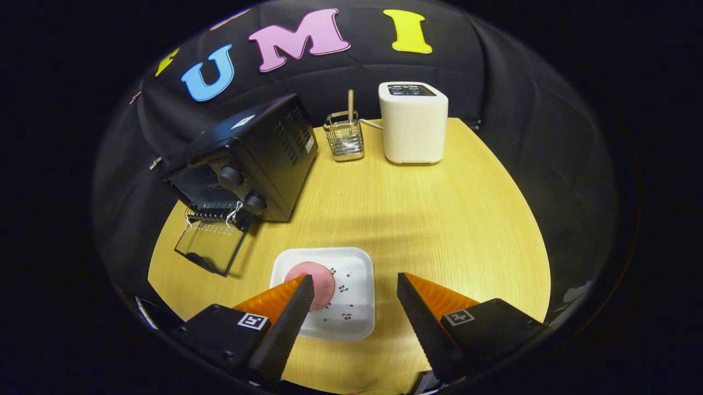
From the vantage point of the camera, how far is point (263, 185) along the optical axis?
239 mm

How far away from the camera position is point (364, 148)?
1.375ft

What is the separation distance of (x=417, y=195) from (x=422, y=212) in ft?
0.138

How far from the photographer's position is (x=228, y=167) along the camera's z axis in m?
0.193

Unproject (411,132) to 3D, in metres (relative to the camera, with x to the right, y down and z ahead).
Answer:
(0.098, -0.147, 0.286)

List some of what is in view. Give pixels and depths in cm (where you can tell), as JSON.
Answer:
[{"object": "small square wire basket", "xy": [344, 140]}, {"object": "flat round pink slice", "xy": [316, 282]}, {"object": "black metal toaster oven", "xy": [250, 158], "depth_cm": 20.6}, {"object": "round-edged pale wooden tabletop", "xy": [417, 219], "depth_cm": 26.9}, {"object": "white box-shaped pop-up toaster", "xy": [413, 123], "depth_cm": 27.0}]

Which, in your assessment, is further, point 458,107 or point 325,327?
point 458,107

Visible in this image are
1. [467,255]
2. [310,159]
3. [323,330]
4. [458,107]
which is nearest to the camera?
[323,330]

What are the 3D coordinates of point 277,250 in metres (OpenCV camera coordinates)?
(-0.134, 0.091, 0.278)

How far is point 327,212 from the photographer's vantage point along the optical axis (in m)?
0.313

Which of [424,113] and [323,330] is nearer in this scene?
[323,330]

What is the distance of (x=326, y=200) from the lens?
1.091ft

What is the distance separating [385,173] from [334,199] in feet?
0.383

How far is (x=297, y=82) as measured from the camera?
0.495 metres

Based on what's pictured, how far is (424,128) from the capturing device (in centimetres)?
27.3

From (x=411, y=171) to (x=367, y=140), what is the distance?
0.176m

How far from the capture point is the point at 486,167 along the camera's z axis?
31.0 cm

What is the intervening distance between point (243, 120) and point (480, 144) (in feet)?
1.733
